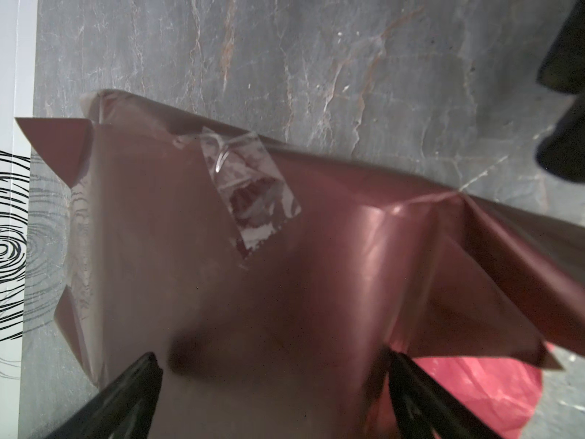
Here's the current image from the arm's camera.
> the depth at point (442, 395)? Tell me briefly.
In camera coordinates, point (442, 395) has a depth of 7.3 cm.
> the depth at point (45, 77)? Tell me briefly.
In camera coordinates, point (45, 77) has a depth of 28.6 cm.
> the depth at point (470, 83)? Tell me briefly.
In camera coordinates, point (470, 83) has a depth of 11.8 cm.
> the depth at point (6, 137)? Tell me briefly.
In camera coordinates, point (6, 137) has a depth of 32.6 cm.
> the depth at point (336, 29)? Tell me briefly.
In camera coordinates, point (336, 29) has a depth of 14.1 cm.
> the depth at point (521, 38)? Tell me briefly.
In camera coordinates, point (521, 38) has a depth of 11.1 cm.
